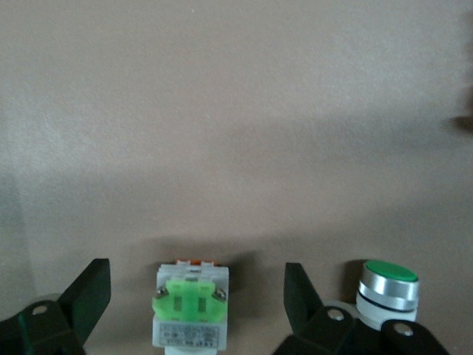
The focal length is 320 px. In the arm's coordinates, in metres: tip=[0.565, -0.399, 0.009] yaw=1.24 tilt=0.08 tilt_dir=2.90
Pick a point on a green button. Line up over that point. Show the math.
Green button: pixel (387, 269)
Spot straight below the gripper: (197, 282)
Gap right in the picture ≈ 0.095 m
Gap up in the picture ≈ 0.008 m
Picture right, in the arm's axes = (cos(yaw), sin(yaw)) = (cos(1.24), sin(1.24)) = (0.325, 0.946)
Picture up, in the arm's axes = (-sin(yaw), cos(yaw)) = (-0.946, 0.325)
Move = gap right · picture right + gap up · picture up = 0.095 · (0.325, 0.946) + 0.008 · (-0.946, 0.325) = (0.023, 0.092) m
New position = tip + move = (0.565, -0.399) + (0.023, 0.092) = (0.588, -0.307) m
Length of the move = √(0.023² + 0.092²) = 0.095 m
Already lined up (within 0.02 m)? 0.095 ≥ 0.02, so no
